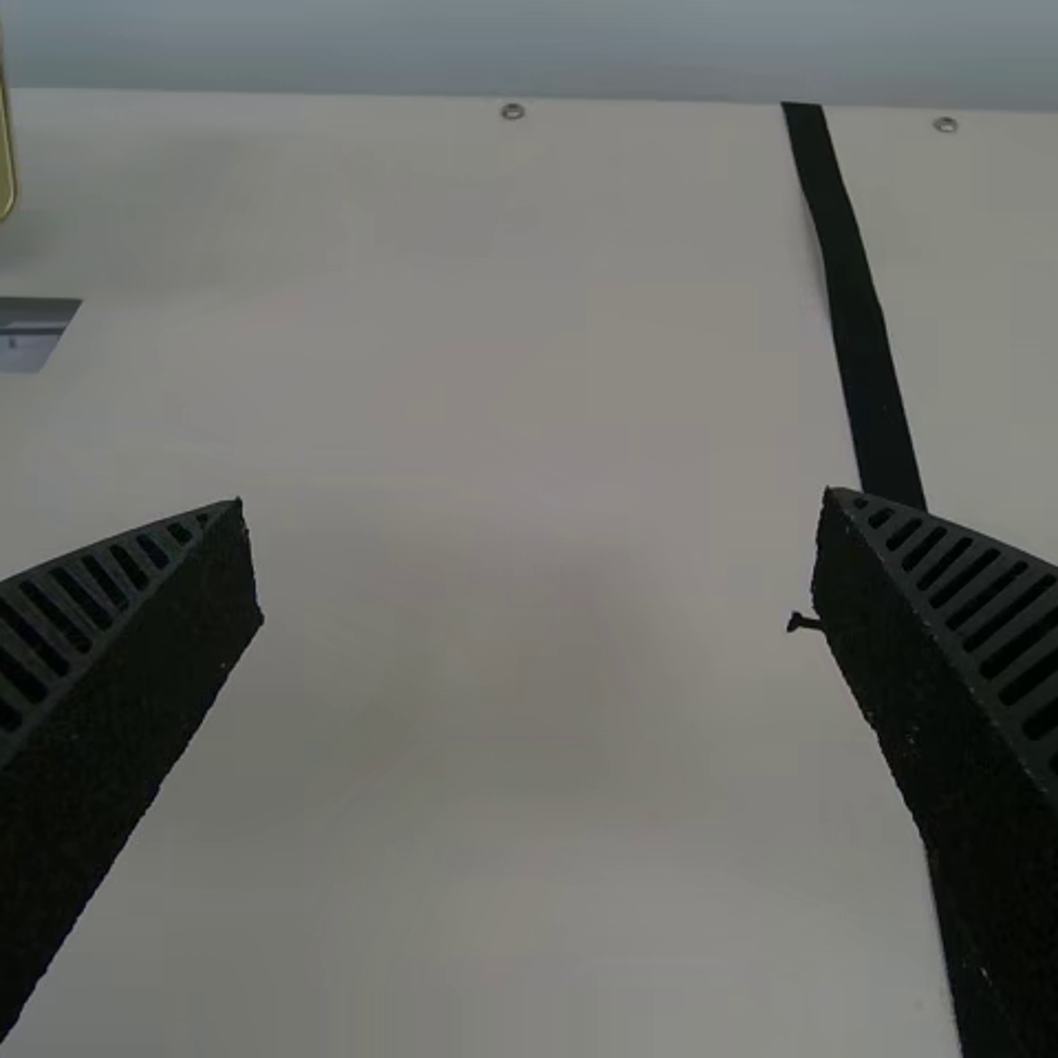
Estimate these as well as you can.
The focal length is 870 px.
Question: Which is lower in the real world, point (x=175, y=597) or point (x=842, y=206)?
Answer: point (x=842, y=206)

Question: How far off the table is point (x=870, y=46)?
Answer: 1.6 cm

